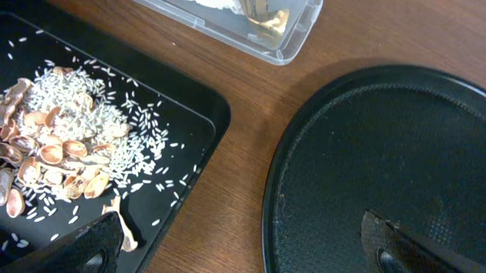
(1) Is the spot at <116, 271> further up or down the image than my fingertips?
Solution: down
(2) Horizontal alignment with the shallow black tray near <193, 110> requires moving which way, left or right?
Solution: left
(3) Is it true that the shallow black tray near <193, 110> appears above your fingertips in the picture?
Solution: yes
